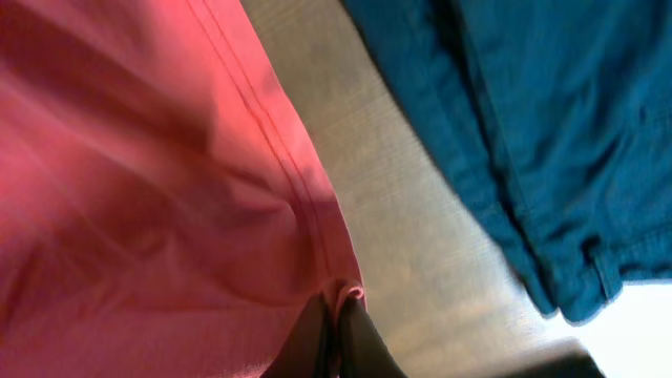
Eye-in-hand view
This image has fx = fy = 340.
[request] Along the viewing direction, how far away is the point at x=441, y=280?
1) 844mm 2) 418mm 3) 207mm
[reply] 3
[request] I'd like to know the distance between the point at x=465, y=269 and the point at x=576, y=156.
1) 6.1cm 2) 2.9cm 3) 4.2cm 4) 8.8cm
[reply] 4
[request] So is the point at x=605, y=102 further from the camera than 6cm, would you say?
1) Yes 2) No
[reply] 1
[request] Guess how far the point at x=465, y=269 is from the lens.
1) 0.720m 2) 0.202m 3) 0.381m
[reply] 2
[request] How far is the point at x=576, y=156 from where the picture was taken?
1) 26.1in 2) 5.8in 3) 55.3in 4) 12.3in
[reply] 2
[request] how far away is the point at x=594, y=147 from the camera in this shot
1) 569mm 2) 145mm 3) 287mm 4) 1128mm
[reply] 2
